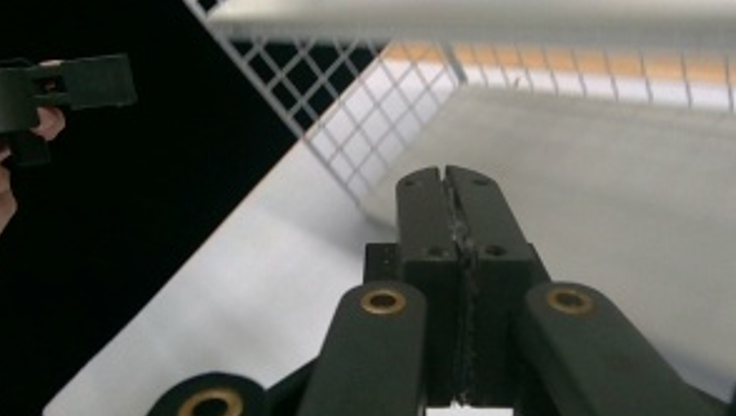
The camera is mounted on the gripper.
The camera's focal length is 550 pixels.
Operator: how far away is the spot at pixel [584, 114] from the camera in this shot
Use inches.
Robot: Somewhere near 14.9 inches.
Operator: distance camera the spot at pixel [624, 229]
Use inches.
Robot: Depth: 12.0 inches.
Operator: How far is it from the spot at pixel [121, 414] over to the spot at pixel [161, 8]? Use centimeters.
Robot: Straight line: 86.6 centimeters.
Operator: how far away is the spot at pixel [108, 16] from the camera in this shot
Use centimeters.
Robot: 104.7 centimeters from the camera.
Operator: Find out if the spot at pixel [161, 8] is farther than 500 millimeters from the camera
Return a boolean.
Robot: True
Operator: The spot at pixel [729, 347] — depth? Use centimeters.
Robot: The spot at pixel [729, 347] sits about 23.9 centimeters away.
